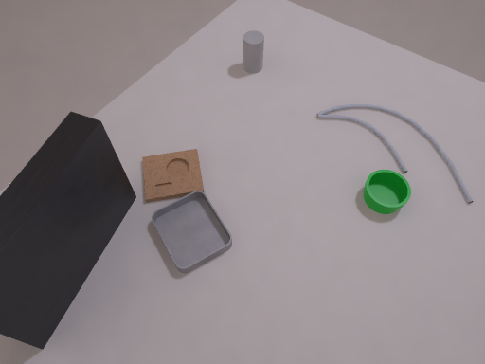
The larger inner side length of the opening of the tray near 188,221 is 8.2 cm.
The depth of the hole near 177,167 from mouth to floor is 0.5 cm.
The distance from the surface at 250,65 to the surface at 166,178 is 23.7 cm.
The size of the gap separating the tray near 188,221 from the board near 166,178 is 0.4 cm.
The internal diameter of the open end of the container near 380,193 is 4.8 cm.
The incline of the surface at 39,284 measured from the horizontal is 90°.
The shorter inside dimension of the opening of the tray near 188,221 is 6.9 cm.
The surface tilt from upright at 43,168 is 90°.
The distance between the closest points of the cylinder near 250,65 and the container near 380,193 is 25.4 cm.
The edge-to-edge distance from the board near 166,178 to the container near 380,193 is 20.6 cm.
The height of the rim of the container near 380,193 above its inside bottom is 2.1 cm.
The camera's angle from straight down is 32°.
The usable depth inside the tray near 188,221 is 1.4 cm.
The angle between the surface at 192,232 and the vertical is 90°.
